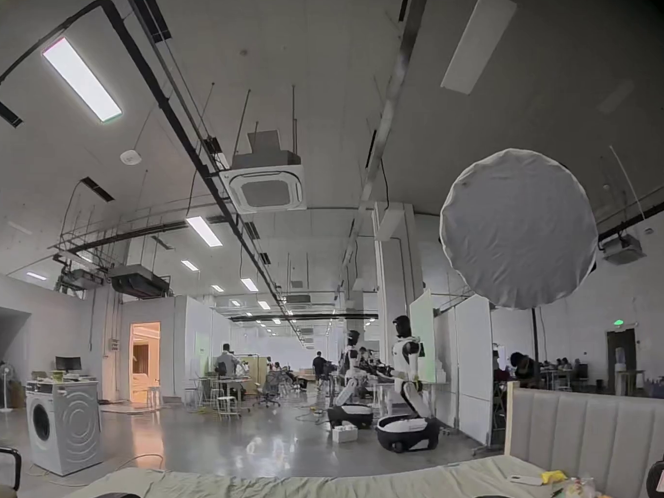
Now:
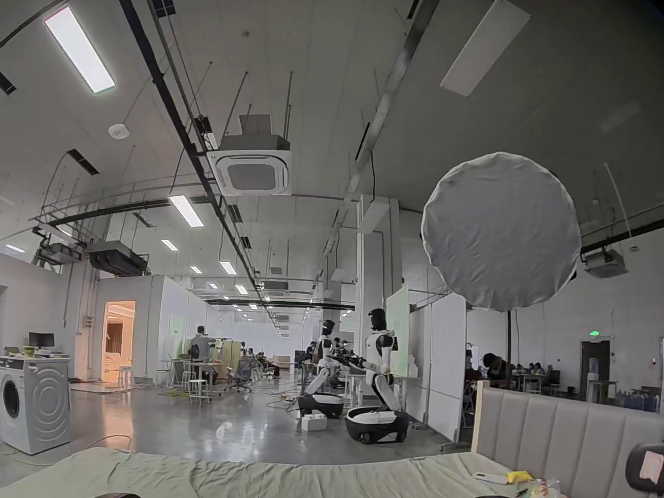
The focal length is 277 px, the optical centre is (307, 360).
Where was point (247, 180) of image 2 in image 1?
[261, 197]
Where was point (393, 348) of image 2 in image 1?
[420, 354]
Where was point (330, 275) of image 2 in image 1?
[351, 285]
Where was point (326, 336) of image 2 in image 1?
[352, 347]
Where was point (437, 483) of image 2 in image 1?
[472, 488]
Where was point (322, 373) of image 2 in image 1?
[350, 384]
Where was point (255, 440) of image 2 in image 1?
[285, 454]
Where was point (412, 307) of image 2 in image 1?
[436, 311]
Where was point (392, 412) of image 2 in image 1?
[422, 419]
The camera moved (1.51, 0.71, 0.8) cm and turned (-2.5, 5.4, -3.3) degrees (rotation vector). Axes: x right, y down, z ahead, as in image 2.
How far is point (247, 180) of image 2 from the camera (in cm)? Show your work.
Same point in image 1: (261, 197)
Lens distortion: too large to triangulate
Estimated depth: about 314.6 cm
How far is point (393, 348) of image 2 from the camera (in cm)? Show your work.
Same point in image 1: (420, 354)
Lens distortion: small
Without the rotation = (420, 354) rotated by (2.5, -5.4, 3.3) degrees = (391, 348)
Parallax in x = 391 - 393 = -2 px, too small to triangulate
Estimated depth: about 313.7 cm
